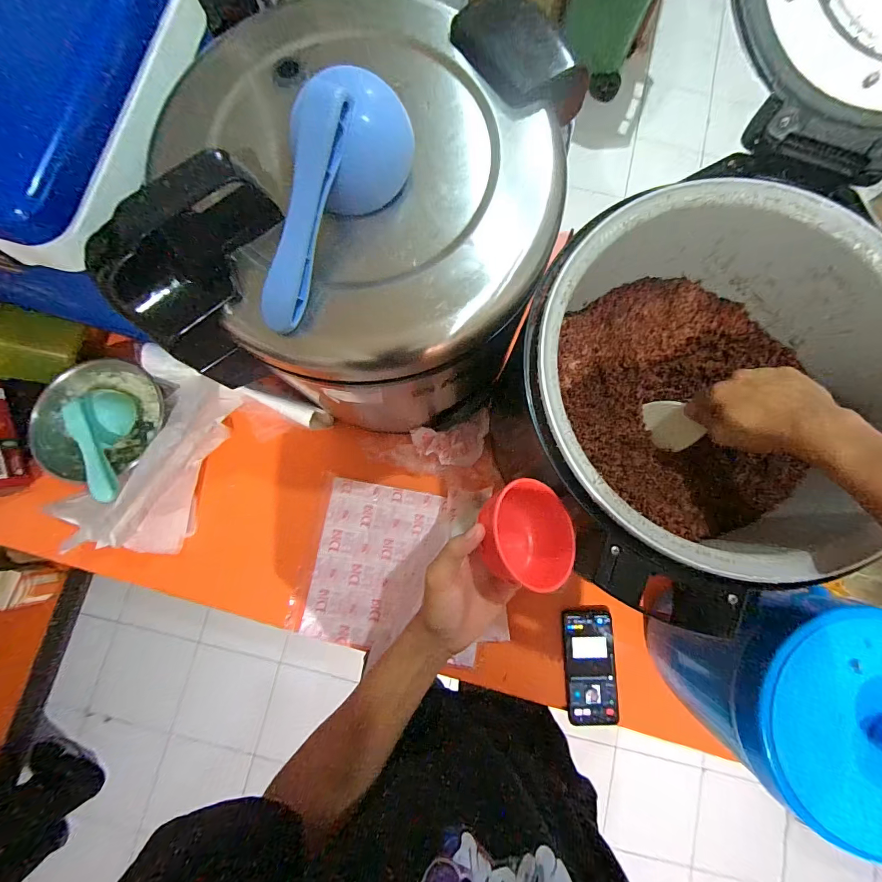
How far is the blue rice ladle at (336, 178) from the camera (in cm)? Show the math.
Opposite edges: (336, 66), (292, 334)
True size across the line of sight ≈ 20.2 cm
Apparent size = √((336 - 292)² + (334 - 66)²) = 272 px
Focal length ≈ 380 px
Distance = focal length × true size / apparent size = 380 × 20.2 / 272 = 28.2 cm
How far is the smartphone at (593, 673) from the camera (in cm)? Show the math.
Opposite edges: (585, 607), (594, 726)
True size across the line of sight ≈ 18.2 cm
Apparent size = √((594 - 585)² + (726 - 607)²) = 119 px
Distance = focal length × true size / apparent size = 380 × 18.2 / 119 = 58.1 cm
